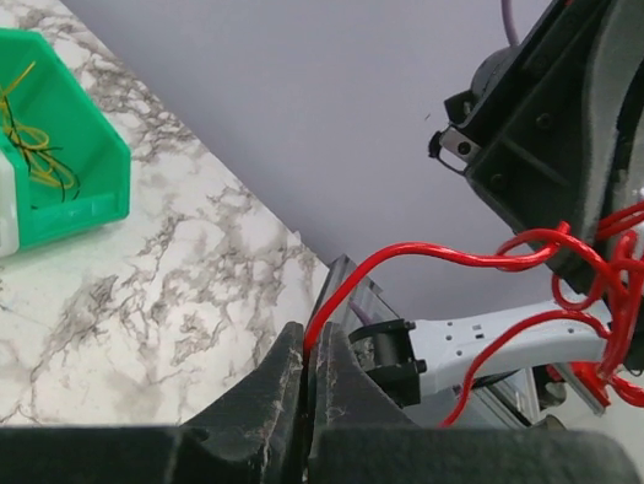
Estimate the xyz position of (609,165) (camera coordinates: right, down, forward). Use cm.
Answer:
(9.9, -2.6, 17.9)

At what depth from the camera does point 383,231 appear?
2.645 feet

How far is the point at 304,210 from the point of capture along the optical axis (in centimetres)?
81.7

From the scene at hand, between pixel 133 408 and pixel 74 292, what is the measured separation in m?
0.113

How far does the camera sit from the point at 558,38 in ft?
0.694

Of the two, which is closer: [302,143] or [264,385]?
[264,385]

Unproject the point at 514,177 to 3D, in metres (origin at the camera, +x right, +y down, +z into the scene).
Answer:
(0.081, -0.027, 0.220)

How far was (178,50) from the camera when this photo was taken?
2.440 feet

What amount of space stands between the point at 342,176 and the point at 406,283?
205 mm

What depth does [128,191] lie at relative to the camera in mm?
513

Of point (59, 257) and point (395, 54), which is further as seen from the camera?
point (395, 54)

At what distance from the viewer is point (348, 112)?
73.3 centimetres

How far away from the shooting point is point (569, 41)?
0.210 metres

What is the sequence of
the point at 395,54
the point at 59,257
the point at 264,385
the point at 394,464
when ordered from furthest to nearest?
the point at 395,54, the point at 59,257, the point at 264,385, the point at 394,464

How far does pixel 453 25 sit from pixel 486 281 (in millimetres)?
374

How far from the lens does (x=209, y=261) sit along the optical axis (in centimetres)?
61.7

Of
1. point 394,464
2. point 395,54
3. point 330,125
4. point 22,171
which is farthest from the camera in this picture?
point 330,125

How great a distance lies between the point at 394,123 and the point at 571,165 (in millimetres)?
550

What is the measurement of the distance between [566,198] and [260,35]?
1.989ft

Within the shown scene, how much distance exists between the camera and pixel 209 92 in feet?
2.501

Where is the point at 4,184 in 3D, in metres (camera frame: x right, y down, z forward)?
(-0.231, -0.041, 0.394)

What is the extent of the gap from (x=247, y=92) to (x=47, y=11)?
0.258m
